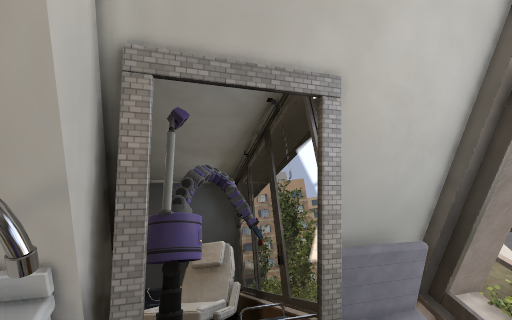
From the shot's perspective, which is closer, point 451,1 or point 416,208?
point 451,1

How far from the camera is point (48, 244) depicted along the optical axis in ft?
1.263

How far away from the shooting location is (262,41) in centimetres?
54.2

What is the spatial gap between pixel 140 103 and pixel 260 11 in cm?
31.9

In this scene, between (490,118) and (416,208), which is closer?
(490,118)

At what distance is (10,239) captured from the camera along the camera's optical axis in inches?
7.91

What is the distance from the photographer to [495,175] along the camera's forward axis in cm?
74.8

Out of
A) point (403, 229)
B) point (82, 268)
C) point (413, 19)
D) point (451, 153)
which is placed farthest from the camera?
point (403, 229)

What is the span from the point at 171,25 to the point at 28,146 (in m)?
0.328

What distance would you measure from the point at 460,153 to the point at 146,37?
96.9 cm

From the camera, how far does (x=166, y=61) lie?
0.481 metres

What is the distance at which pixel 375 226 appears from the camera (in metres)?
0.823

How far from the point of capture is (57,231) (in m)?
0.382

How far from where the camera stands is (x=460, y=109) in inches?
29.77

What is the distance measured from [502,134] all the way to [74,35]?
109.3 centimetres

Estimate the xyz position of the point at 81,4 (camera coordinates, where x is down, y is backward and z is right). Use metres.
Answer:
(-0.250, -0.389, -0.281)

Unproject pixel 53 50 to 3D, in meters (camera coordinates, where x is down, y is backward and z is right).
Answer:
(-0.141, -0.313, -0.262)

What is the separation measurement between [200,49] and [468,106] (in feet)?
2.710

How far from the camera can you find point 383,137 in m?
0.713

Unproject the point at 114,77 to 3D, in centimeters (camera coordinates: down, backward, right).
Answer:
(-16.7, -49.0, -28.7)

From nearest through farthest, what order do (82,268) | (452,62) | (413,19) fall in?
(82,268) → (413,19) → (452,62)

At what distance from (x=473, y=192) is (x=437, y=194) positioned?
9.7 cm

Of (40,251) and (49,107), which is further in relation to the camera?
(40,251)
